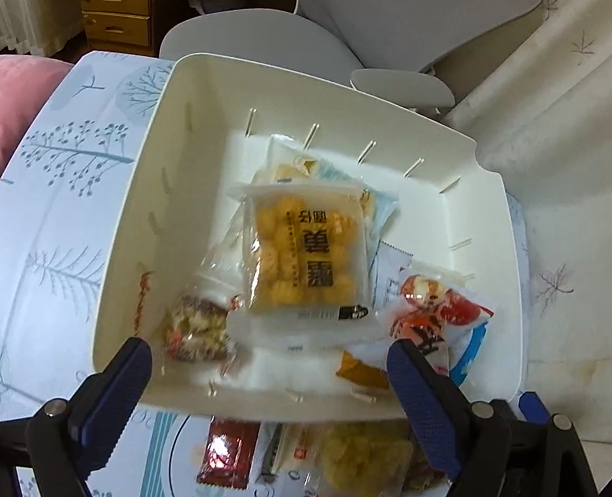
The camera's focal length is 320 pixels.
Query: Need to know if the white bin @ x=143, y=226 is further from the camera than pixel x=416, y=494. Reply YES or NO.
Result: NO
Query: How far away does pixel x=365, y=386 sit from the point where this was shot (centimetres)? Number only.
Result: 24.5
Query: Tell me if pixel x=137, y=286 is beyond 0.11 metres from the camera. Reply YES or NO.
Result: YES
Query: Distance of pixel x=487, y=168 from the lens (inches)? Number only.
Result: 16.2
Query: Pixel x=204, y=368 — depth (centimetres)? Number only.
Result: 20.9
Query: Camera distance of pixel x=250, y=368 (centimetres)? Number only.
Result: 22.7
